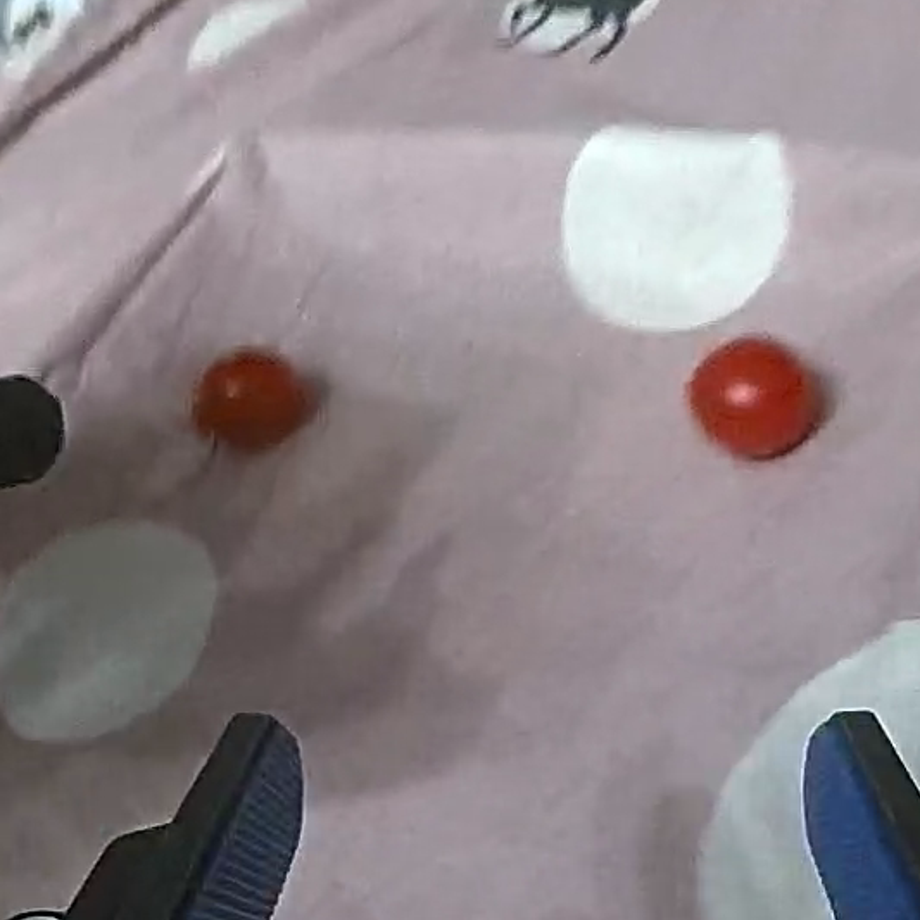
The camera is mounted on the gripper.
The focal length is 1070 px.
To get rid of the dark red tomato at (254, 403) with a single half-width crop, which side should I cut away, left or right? Left
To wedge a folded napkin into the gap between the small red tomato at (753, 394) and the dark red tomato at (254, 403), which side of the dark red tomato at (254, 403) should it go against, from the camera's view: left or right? Right
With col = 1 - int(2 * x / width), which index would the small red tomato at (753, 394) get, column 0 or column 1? Column 0
